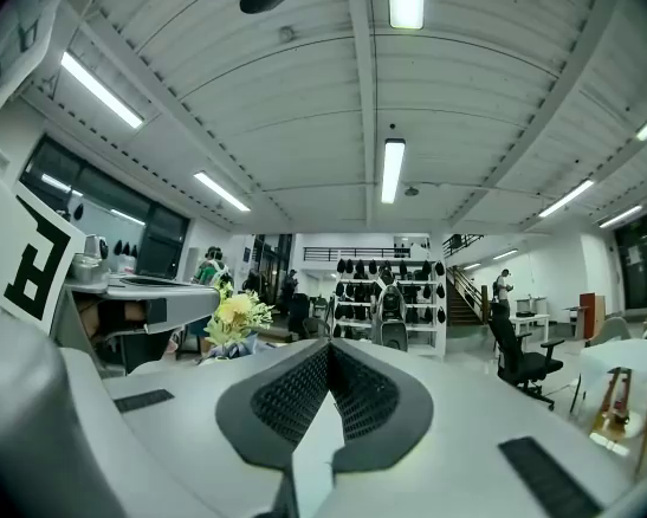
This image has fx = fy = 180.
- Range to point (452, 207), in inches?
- 114.1 in.
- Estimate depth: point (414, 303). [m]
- It's 2.865 m away.
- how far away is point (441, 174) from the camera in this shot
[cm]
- I'd estimate 213.4 cm.
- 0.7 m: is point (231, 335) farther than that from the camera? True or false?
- False
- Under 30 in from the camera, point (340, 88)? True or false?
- False
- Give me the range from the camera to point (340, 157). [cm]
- Close to 216.5 cm.
